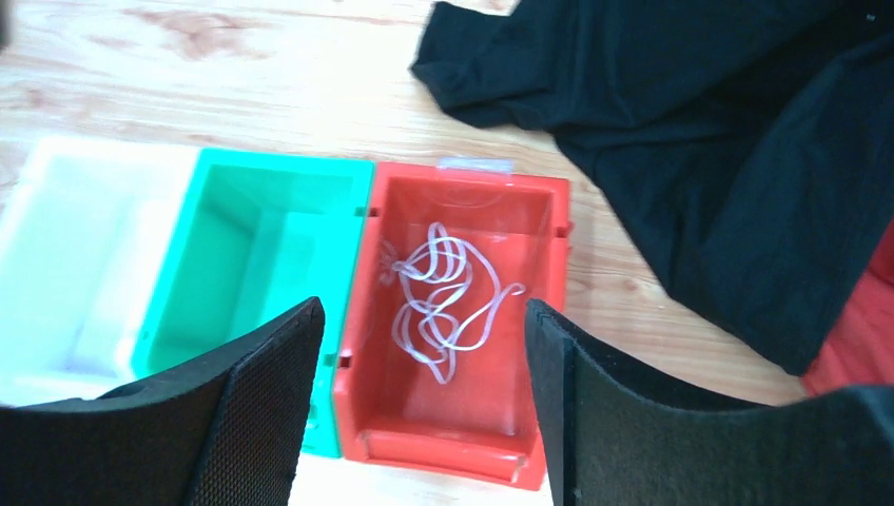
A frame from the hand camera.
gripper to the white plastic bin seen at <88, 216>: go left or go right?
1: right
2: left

2

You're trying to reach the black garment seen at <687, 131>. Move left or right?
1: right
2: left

1

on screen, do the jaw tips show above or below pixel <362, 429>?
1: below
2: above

2

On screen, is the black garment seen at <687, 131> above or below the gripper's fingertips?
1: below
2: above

2

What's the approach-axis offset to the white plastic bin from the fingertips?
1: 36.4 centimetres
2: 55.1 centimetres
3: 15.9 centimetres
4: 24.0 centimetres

3

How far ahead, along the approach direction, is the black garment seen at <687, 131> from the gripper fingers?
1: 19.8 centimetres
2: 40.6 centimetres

1

